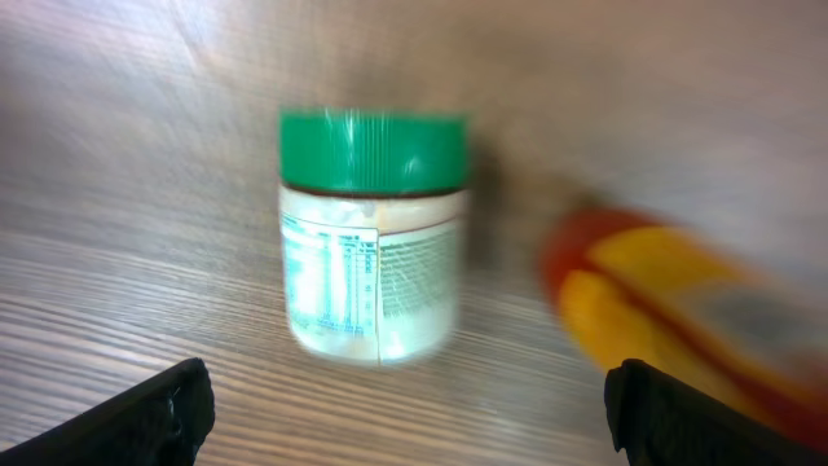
Looking down the gripper's axis, the fingertips are behind the green-lidded jar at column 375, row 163 by 1.9 inches.
The sideways and vertical offset from the gripper's axis to the green-lidded jar is 0.4 inches to the left and 1.4 inches up.
